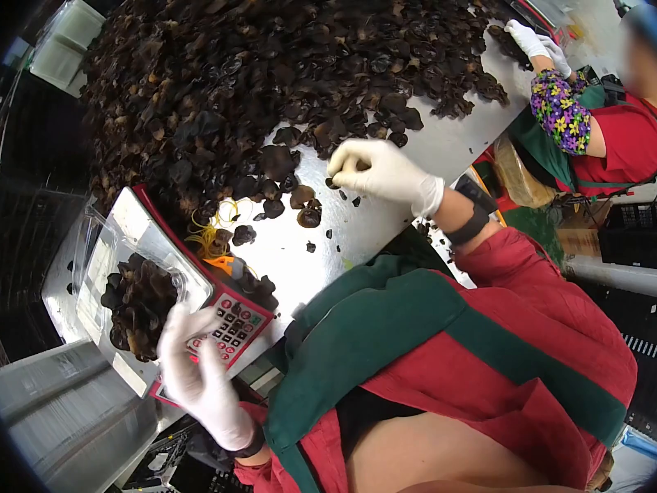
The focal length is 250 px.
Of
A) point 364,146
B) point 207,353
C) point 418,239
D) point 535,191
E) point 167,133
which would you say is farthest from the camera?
point 535,191

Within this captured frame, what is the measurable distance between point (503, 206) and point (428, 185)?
31.41 inches

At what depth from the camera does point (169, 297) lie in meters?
0.263

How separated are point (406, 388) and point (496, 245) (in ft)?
0.708

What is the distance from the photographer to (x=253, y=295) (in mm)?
394

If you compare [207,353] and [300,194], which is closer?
[207,353]

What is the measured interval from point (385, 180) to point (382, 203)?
0.395 ft

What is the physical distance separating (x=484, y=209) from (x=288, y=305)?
1.103 ft

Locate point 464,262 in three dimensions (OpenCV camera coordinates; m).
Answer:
(0.192, 0.023, 0.320)

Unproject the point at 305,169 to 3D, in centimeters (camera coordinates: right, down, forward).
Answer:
(-3.8, -12.4, 39.3)

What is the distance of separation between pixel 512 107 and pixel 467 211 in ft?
1.281

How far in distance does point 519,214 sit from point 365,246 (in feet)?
5.171

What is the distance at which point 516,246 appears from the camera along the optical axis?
265 mm

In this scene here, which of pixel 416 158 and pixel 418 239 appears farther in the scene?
pixel 418 239

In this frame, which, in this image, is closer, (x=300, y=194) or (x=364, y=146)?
(x=364, y=146)

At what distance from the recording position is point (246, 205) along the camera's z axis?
39.2 cm

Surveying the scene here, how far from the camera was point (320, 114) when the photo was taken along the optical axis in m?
0.366

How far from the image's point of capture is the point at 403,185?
0.274m

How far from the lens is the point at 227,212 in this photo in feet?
1.277

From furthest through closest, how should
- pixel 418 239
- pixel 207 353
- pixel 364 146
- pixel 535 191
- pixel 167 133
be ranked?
pixel 535 191
pixel 418 239
pixel 167 133
pixel 364 146
pixel 207 353

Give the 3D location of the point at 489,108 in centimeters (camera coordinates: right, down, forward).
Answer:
(34.2, -29.6, 39.9)

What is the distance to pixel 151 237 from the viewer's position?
11.18 inches

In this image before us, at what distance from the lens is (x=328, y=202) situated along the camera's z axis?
15.51 inches
